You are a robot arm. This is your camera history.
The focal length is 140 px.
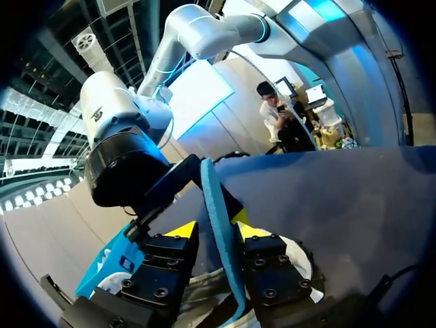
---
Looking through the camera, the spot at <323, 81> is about 1.3 feet away.
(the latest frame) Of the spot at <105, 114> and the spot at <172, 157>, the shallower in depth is the spot at <105, 114>.
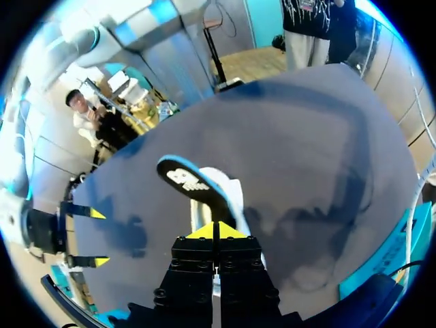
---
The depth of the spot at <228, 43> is 5.1 feet.
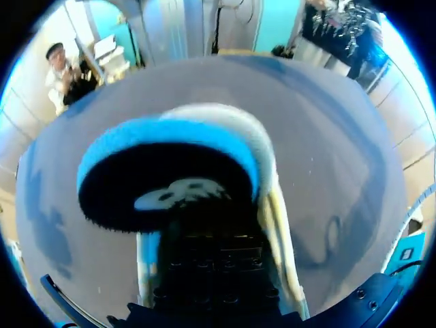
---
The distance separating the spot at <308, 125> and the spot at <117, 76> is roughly 5.7 feet.
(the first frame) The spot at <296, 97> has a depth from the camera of 6.2 feet.
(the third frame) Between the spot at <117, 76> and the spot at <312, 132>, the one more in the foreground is the spot at <312, 132>.
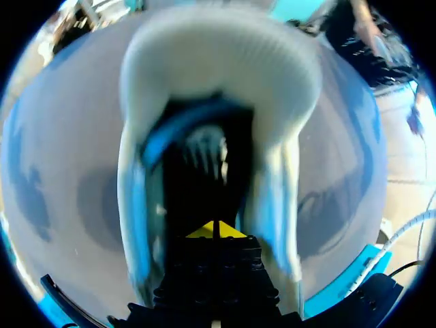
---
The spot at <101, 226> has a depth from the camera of 0.4 feet.
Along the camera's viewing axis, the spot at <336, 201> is 0.6 feet out.
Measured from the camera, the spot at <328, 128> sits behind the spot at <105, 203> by 0.2 feet.
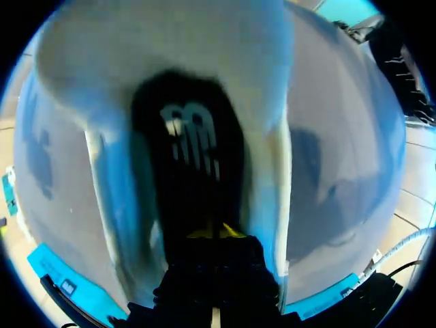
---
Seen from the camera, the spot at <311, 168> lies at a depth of 0.4 feet.
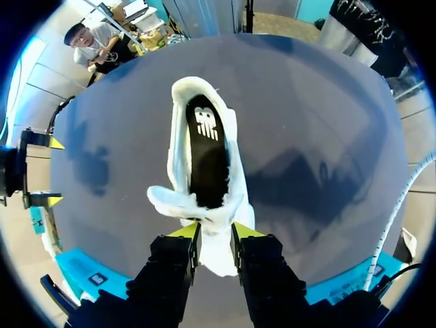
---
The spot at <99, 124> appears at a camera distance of 1.0 feet.
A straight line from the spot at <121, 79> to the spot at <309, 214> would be 1.9 feet long.
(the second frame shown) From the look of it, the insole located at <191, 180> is 0.6 feet from the camera.
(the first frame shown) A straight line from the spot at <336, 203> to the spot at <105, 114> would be 1.2 feet long.
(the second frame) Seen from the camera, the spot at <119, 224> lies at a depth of 1.2 feet.
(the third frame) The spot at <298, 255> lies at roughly 0.4 feet from the camera.
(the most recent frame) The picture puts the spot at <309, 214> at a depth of 0.7 feet.
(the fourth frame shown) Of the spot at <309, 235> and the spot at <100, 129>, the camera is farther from the spot at <309, 235>.
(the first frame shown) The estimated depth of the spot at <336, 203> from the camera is 0.6 feet.
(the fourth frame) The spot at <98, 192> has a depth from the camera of 0.4 feet.
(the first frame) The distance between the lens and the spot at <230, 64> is 6.8 feet.
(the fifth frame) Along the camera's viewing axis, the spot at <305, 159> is 0.4 feet out.
